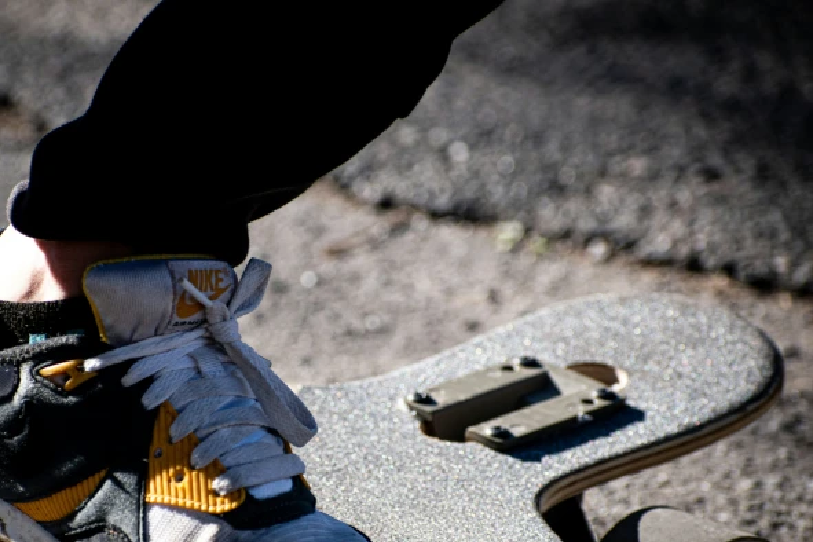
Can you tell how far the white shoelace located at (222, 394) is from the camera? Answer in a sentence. The camera is separated from the white shoelace located at (222, 394) by 62.8 cm.
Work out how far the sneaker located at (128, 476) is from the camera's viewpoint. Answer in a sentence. Along the camera's viewing axis, the sneaker located at (128, 476) is 62.1 cm out.
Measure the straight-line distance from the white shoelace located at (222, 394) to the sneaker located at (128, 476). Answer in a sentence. A string stretched from the white shoelace located at (222, 394) to the sneaker located at (128, 476) would measure 4.9 cm.
